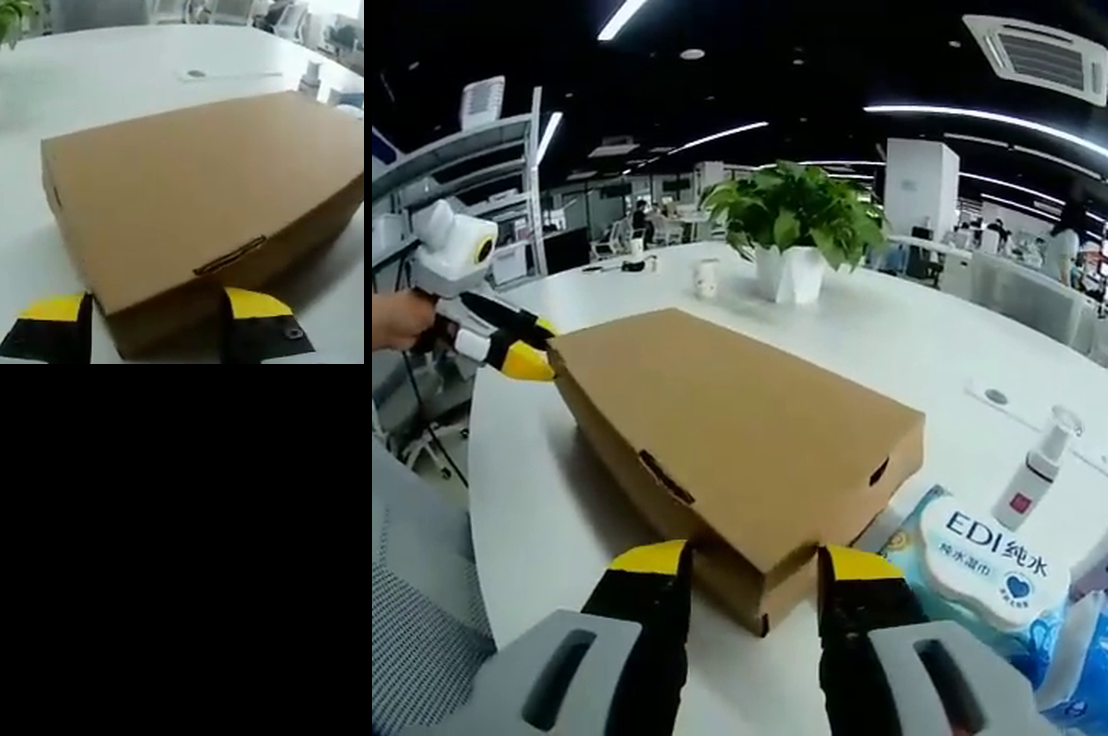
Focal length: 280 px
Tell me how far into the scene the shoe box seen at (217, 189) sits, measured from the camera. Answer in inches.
6.0 inches
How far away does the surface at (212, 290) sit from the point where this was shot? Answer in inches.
4.9 inches
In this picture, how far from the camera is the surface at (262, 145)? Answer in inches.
7.5 inches
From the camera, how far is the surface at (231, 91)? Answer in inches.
20.7 inches
